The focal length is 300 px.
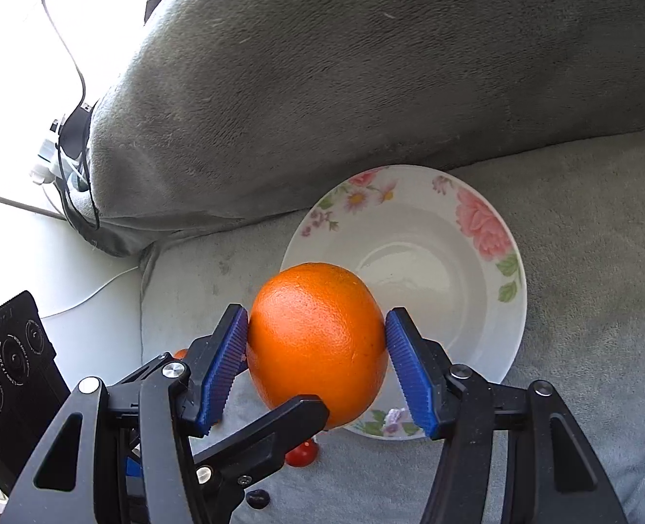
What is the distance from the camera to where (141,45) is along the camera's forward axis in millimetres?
93

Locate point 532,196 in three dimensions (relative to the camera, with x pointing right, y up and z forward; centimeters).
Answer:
(13.5, 3.8, 15.4)

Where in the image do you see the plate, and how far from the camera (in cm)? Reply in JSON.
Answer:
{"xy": [482, 318], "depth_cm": 15.4}

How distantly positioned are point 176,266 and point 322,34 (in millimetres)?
418

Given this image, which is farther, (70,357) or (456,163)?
(70,357)

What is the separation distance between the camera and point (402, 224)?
199 millimetres

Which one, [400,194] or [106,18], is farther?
[106,18]

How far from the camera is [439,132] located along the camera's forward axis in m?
0.153

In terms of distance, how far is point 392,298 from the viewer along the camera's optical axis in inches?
8.09

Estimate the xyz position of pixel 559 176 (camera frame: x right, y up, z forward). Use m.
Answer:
(0.153, 0.050, 0.141)

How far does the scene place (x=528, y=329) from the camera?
0.482 feet

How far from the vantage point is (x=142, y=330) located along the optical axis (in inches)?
19.56

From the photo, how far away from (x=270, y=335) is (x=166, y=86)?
12.3 centimetres

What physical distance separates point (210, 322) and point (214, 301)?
0.095 feet

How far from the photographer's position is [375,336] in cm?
11.2

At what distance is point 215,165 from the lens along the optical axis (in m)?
0.173

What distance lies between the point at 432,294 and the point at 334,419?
111mm

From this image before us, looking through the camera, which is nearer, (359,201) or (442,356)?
(442,356)

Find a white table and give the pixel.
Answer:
[44, 260]
